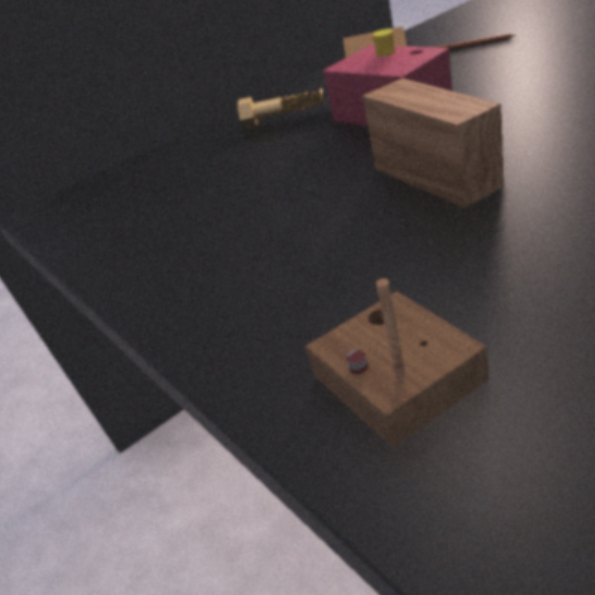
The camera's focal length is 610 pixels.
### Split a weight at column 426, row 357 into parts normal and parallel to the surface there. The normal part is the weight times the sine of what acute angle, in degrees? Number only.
90

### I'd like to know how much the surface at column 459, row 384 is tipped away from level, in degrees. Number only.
90

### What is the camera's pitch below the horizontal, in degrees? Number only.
34

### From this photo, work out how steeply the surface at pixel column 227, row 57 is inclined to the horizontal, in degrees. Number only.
90

